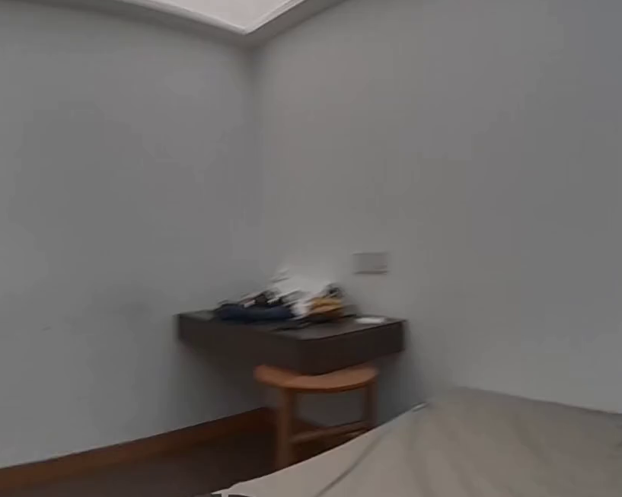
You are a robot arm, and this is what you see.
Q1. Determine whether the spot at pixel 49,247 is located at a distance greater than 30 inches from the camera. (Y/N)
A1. Y

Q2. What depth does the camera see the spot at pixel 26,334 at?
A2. about 149.4 centimeters

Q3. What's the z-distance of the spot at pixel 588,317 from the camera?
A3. about 133.5 centimeters

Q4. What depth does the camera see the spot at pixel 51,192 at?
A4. about 160.6 centimeters

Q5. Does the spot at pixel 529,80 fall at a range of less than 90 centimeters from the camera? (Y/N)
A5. N

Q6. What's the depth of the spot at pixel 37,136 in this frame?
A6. about 156.6 centimeters

